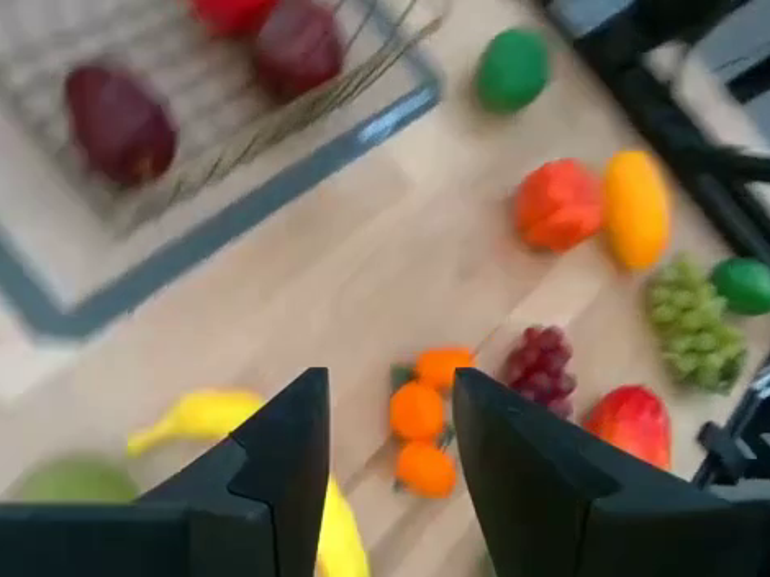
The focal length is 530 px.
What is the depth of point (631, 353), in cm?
50.3
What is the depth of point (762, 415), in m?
0.68
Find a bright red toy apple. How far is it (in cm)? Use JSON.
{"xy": [626, 420], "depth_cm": 42.5}
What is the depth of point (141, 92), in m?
0.34
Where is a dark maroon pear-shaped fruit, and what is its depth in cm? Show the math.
Position in the image: (125, 130)
Opposite edges: (84, 154), (147, 92)
Apparent size = sqrt((147 - 84)**2 + (154 - 92)**2) = 88 px
Physical size ~ 5.7 cm
Distance = focal length * physical size / apparent size = 530 * 5.7 / 88 = 34.3 cm
